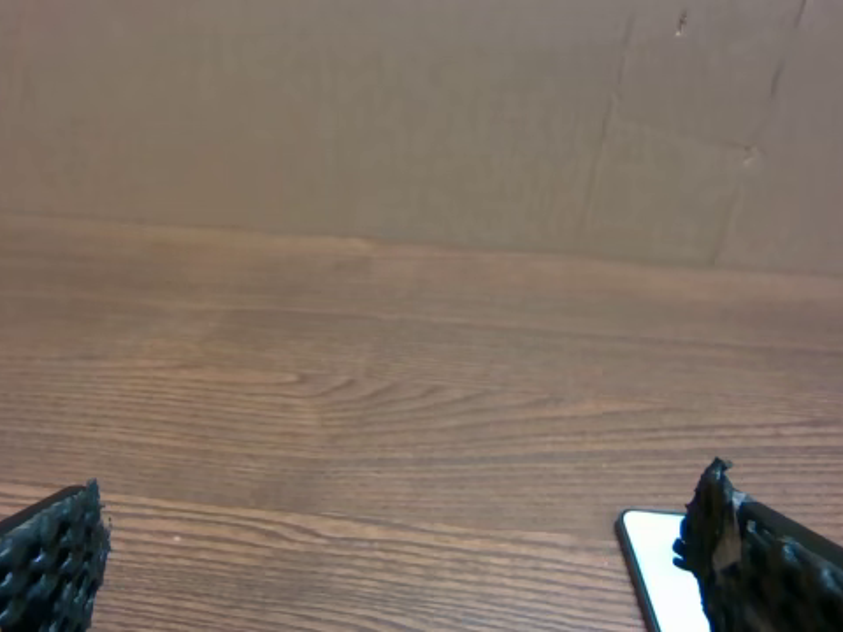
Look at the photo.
**Lateral offset direction of the phone relative to the TCP: left or right?**
The phone? right.

**How far past the fingertips, in the pointing direction, is the phone?**
146 millimeters or so.

